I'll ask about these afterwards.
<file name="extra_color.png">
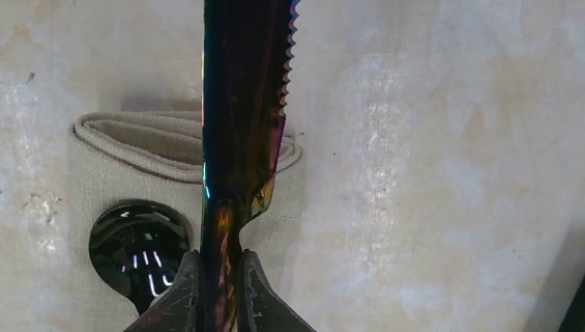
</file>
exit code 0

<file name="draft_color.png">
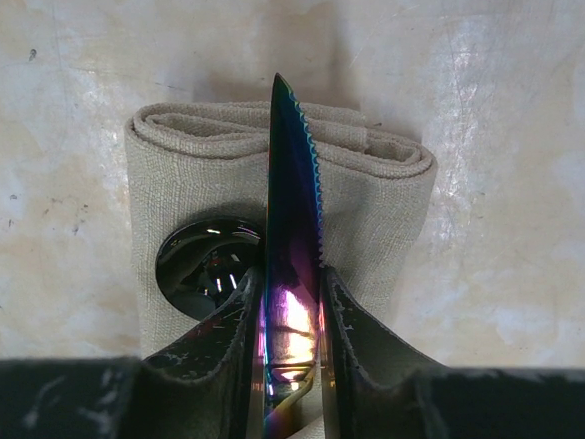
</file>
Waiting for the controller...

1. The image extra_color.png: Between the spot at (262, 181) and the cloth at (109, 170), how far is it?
3.2 inches
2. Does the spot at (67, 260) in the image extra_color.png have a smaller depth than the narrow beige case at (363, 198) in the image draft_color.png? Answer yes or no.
no
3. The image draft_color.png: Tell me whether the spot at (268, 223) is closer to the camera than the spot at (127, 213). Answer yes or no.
yes
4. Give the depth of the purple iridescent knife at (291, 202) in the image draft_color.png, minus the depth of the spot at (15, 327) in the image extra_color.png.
-3.0 inches
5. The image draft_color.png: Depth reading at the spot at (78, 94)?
5.5 inches
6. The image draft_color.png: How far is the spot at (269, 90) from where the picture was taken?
5.2 inches
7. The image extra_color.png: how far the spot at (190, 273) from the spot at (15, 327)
5.9 inches
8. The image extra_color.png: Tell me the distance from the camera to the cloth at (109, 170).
6.9 inches
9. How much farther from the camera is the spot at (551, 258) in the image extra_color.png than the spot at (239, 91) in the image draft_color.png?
2.8 inches
